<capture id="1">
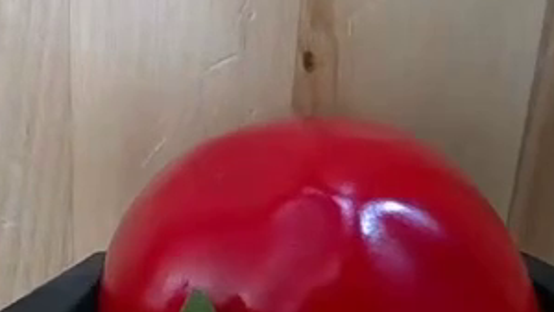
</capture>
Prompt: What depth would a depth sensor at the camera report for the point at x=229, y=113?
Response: 0.125 meters, roughly.

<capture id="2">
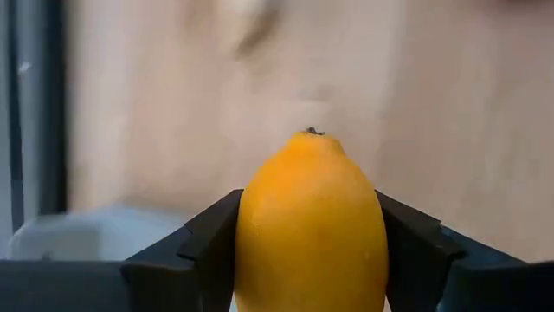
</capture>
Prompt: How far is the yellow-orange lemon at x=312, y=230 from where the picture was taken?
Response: It's 0.072 meters away.

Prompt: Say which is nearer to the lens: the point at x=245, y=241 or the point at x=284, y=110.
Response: The nearer one is the point at x=245, y=241.

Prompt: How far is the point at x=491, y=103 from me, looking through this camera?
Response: The point at x=491, y=103 sits about 0.220 meters away.

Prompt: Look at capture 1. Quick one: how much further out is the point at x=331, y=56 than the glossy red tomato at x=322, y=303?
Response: The point at x=331, y=56 sits 0.052 meters further back.

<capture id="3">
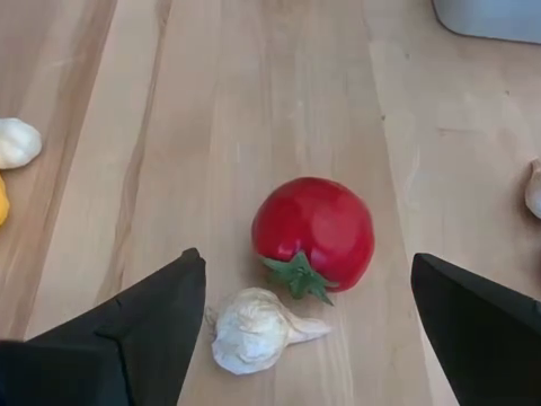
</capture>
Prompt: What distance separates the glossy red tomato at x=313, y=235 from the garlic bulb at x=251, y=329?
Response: It comes to 0.056 meters.

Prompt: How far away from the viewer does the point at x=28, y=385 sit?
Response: Around 0.040 meters.

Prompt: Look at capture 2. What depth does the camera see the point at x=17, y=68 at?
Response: Somewhere near 0.272 meters.

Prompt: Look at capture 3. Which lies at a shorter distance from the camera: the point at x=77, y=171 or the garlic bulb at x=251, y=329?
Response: Pretty sure it's the garlic bulb at x=251, y=329.

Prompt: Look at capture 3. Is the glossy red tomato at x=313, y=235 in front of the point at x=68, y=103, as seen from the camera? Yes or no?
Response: Yes

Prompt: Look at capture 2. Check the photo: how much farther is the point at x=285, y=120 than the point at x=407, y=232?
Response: 0.174 meters.

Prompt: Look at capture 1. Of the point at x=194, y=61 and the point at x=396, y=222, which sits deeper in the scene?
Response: The farther one is the point at x=194, y=61.

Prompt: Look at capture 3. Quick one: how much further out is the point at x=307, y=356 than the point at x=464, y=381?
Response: That's about 0.134 meters.

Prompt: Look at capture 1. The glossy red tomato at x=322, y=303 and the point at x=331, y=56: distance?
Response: 0.064 meters

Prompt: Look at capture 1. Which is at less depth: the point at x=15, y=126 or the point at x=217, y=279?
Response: The point at x=217, y=279.

